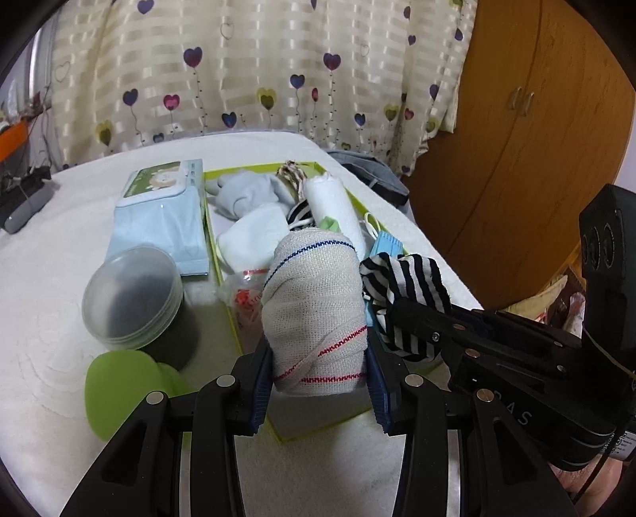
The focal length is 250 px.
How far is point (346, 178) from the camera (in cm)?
36.5
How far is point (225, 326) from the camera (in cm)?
16.7
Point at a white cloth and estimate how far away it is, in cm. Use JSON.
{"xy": [343, 471], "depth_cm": 11.1}
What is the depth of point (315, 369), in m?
0.09
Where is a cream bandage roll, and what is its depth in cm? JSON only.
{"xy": [314, 323], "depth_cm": 9.0}
